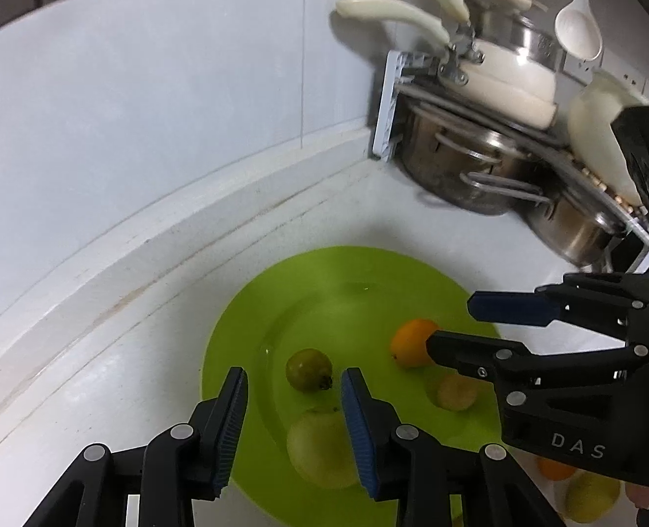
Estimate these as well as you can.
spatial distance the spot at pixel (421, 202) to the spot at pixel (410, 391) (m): 0.24
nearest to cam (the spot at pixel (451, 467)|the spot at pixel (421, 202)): spot at pixel (451, 467)
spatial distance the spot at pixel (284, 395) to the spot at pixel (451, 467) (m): 0.13
